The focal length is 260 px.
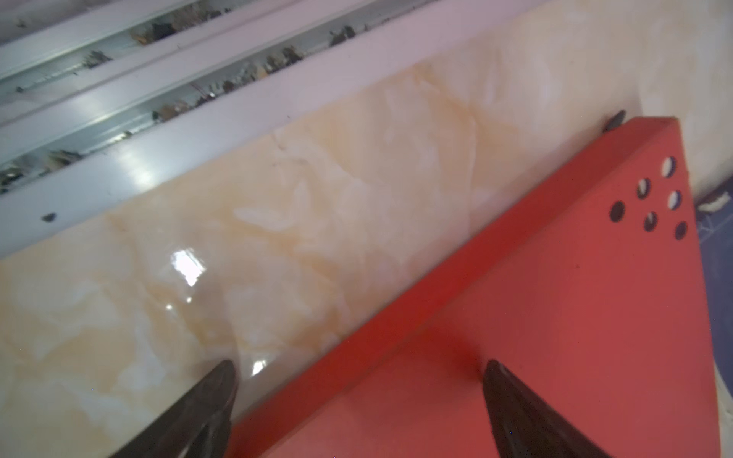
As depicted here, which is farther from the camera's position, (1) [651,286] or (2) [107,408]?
(1) [651,286]

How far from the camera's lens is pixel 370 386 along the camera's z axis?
82mm

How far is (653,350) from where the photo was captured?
0.414 feet

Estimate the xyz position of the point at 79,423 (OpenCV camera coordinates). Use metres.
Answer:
(-0.095, 0.062, 0.088)

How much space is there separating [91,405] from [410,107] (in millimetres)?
148

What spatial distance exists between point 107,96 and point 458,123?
125 mm

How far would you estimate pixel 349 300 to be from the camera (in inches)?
4.00

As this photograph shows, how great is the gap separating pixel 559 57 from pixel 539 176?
4.5 centimetres

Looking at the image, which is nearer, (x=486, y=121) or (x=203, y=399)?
(x=203, y=399)

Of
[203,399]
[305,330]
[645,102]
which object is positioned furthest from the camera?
[645,102]

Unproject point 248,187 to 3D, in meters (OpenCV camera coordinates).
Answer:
(-0.037, -0.013, 0.088)

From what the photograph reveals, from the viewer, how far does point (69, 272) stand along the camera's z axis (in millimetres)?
80

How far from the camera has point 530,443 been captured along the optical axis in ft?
0.23

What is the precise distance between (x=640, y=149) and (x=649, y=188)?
1.7 cm

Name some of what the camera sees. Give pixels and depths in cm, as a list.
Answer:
- aluminium rail [119,119]: 8.8 cm

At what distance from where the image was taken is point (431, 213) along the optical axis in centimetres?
10.4

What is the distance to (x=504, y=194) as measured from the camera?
0.11m

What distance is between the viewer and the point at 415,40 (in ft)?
0.31
